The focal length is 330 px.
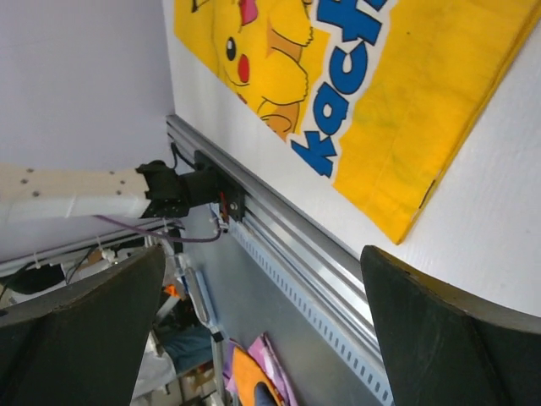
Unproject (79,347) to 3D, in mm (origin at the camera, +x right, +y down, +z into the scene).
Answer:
(-48, 35, 81)

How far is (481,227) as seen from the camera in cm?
21.8

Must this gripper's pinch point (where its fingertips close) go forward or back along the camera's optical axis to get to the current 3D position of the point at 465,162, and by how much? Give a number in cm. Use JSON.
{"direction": "forward", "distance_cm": 6.7}

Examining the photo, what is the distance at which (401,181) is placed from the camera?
10.39 inches

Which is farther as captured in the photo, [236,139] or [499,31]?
[236,139]

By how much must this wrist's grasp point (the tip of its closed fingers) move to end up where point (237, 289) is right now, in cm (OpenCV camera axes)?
(-6.5, 15.3, 53.8)

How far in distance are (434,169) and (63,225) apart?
818mm

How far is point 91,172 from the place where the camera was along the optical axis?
18.77 inches

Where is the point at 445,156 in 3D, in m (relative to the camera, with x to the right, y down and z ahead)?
(0.120, -0.034, 0.226)

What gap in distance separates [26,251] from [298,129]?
0.74m

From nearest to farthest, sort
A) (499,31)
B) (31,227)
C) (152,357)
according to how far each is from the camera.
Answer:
(499,31) → (31,227) → (152,357)

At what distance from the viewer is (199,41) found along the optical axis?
0.52m

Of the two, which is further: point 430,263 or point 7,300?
point 7,300

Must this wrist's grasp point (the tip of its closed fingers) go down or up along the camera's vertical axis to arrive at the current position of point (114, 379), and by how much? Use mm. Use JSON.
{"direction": "down", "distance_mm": 33}

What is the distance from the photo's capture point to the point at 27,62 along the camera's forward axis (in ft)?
2.06

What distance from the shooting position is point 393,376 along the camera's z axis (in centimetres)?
11.3

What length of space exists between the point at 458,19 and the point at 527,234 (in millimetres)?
135

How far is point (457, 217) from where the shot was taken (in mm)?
231

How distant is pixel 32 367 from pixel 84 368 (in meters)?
0.02

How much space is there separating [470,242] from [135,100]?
2.459 ft

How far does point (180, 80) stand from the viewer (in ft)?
2.16

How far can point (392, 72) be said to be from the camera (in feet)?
0.80

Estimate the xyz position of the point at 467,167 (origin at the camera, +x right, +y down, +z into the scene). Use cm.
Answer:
(12.9, -2.5, 21.5)

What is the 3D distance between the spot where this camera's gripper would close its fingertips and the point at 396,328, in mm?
63

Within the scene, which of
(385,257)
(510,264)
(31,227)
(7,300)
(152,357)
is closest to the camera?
(385,257)

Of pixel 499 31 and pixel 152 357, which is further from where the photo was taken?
pixel 152 357

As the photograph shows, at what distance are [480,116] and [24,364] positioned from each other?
9.39 inches
